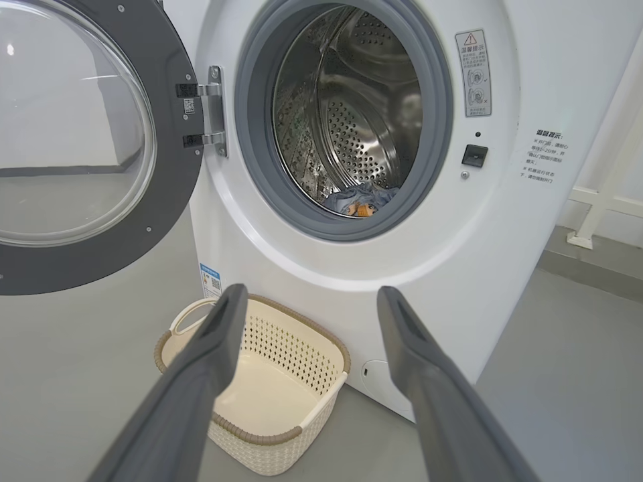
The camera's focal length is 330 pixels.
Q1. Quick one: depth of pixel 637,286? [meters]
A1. approximately 0.865 m

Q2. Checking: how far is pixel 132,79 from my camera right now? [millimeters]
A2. approximately 399 mm

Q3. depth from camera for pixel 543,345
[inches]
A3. approximately 28.7 in

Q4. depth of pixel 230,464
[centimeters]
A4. approximately 46.9 cm

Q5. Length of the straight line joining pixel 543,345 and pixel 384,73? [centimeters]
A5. approximately 66.9 cm

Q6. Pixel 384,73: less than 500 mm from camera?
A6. nope

